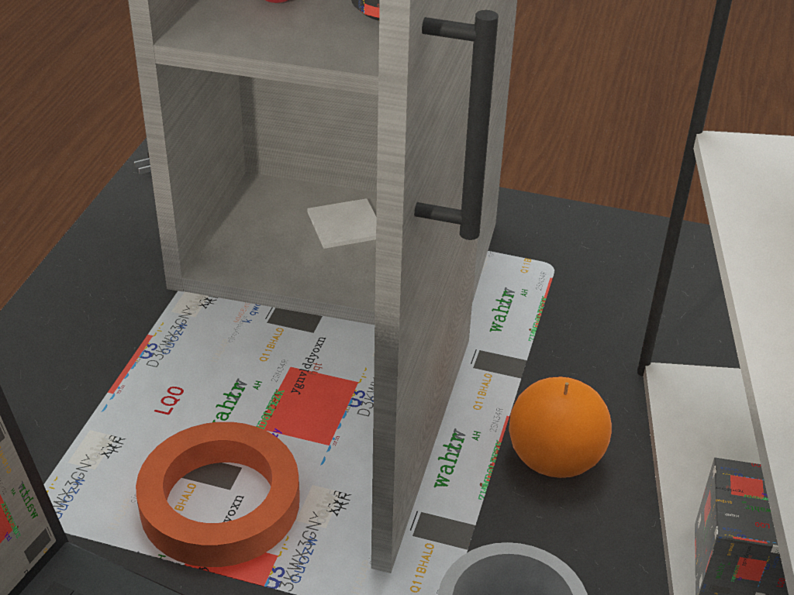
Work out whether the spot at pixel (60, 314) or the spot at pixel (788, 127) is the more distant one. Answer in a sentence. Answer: For the spot at pixel (60, 314) versus the spot at pixel (788, 127), the deeper object is the spot at pixel (788, 127).
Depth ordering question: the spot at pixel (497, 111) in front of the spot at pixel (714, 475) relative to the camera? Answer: nope
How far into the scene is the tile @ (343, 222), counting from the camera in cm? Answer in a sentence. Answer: Relative to the camera, the tile @ (343, 222) sits at a depth of 106.4 cm.
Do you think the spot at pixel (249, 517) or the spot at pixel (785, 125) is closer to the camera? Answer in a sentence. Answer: Of the spot at pixel (249, 517) and the spot at pixel (785, 125), the one in front from the camera's view is the spot at pixel (249, 517).
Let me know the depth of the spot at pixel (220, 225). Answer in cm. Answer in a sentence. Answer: Measured from the camera, the spot at pixel (220, 225) is 106.4 cm away.
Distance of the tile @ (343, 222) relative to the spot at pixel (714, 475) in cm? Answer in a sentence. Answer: The segment joining the spot at pixel (714, 475) and the tile @ (343, 222) has a length of 43.4 cm.
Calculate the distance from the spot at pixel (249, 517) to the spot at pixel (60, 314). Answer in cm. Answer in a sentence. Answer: The Euclidean distance from the spot at pixel (249, 517) to the spot at pixel (60, 314) measures 29.7 cm.
